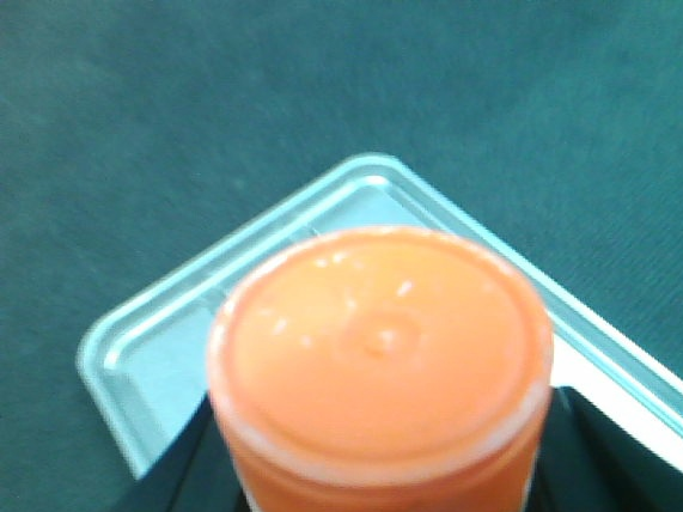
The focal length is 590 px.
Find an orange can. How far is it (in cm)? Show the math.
Pixel: (378, 358)
Edge pixels: (211, 400), (548, 400)
Apparent span = 548 - 211 = 337 px
Real span ≈ 3.9 cm
Distance from the camera = focal length * real span / apparent span = 590 * 3.9 / 337 = 6.8 cm
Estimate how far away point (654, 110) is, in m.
0.260
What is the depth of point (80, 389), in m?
0.216
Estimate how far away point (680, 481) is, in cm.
7.6
